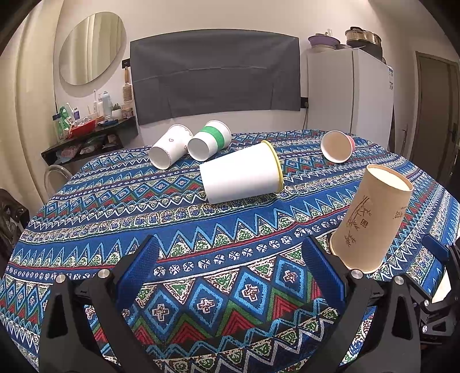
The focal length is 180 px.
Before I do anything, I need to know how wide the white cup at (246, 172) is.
A grasp on the white cup at (246, 172) requires a jaw opening of about 5.8 centimeters.
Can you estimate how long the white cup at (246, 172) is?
Judging from the image, the white cup at (246, 172) is about 9.1 centimeters long.
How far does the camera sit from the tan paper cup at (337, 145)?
The camera sees the tan paper cup at (337, 145) at a depth of 33.2 centimeters.
